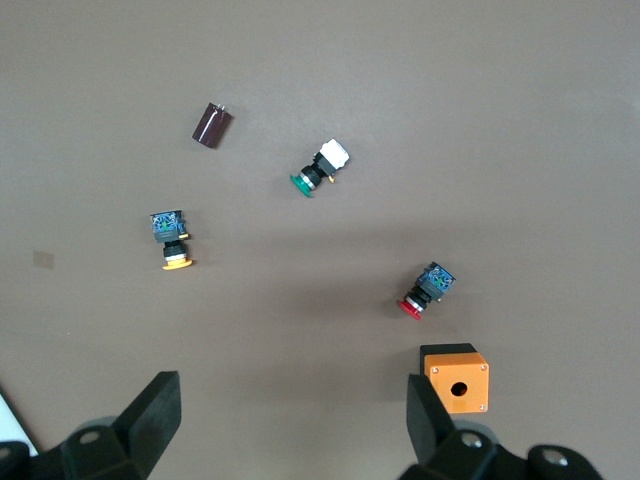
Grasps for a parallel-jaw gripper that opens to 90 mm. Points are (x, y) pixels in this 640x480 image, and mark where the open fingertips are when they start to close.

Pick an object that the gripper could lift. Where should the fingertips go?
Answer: [[306, 152], [337, 187]]

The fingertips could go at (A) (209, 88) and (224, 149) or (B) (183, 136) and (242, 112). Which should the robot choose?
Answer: B

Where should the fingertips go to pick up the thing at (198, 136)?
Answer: [[197, 117], [230, 136]]

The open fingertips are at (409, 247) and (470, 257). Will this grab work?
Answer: No

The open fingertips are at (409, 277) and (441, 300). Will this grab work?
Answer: Yes

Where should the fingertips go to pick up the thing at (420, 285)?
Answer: [[402, 275], [451, 299]]

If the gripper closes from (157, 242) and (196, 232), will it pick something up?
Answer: Yes

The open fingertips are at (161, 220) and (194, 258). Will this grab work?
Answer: No

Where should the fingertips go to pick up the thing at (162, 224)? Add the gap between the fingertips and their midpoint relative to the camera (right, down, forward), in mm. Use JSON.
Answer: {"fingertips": [[154, 241], [199, 236]], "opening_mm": 65, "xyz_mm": [-203, -4, 539]}

